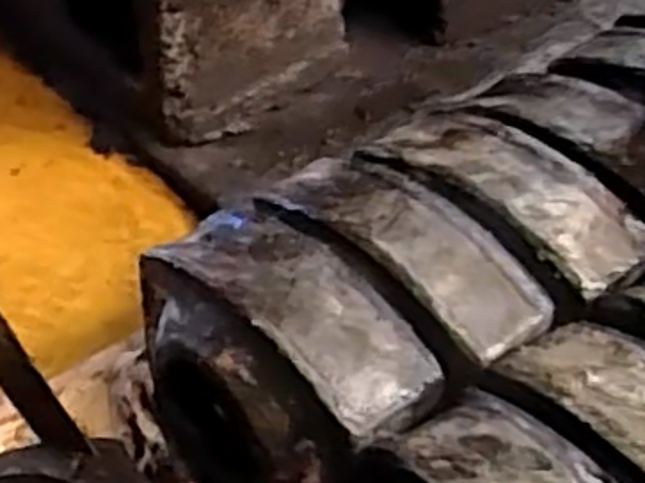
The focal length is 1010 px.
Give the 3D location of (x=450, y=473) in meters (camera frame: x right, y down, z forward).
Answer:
(0.050, 0.092, 0.409)

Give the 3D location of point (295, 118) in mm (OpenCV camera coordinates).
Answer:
(-22, -102, 839)

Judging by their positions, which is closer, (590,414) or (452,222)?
(590,414)

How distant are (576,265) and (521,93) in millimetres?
134

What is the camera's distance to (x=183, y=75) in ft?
2.530

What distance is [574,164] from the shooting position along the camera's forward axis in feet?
1.781

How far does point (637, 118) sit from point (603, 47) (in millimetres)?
83

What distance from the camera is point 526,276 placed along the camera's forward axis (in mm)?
499

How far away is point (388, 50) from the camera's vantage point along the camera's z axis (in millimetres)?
909

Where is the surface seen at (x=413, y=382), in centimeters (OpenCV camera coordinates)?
(4.0, 6.3, 45.6)

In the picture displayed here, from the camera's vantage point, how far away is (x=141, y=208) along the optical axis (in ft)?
2.590

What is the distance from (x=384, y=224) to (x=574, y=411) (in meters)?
0.129

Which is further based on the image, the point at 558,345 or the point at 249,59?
the point at 249,59

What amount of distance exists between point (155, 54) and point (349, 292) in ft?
1.169

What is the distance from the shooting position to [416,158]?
0.551m

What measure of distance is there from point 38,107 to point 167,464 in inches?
18.00

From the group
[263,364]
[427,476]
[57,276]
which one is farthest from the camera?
[57,276]

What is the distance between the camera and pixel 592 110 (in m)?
0.571

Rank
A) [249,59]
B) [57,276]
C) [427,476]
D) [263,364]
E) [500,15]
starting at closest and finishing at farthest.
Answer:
[427,476], [263,364], [57,276], [249,59], [500,15]

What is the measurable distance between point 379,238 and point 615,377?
0.124 meters

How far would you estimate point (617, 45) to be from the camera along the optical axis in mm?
638

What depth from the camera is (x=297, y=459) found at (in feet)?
1.520

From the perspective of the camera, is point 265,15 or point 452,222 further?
point 265,15
